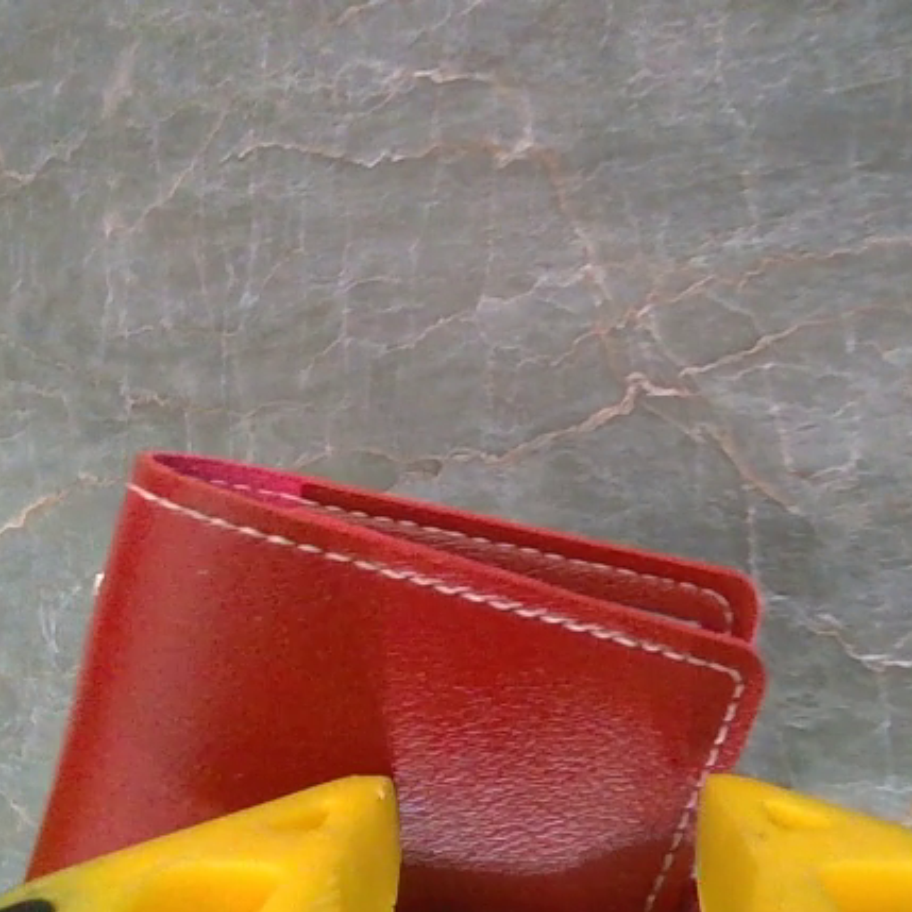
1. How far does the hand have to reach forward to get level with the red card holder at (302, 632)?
9 mm.
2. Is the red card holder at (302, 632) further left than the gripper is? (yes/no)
Yes.
